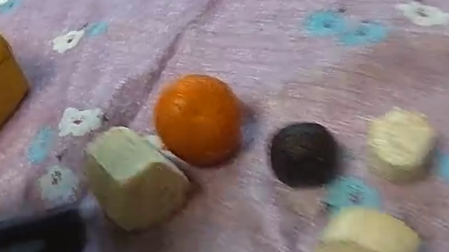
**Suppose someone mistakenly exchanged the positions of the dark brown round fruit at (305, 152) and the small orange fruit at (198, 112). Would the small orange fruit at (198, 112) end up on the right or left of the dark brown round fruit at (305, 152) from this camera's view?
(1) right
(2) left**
(1)

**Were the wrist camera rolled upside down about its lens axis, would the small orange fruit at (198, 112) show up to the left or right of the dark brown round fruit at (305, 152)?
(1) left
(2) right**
(2)

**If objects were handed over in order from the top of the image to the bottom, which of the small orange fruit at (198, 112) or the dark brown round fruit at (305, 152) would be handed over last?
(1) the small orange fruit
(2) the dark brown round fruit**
(2)

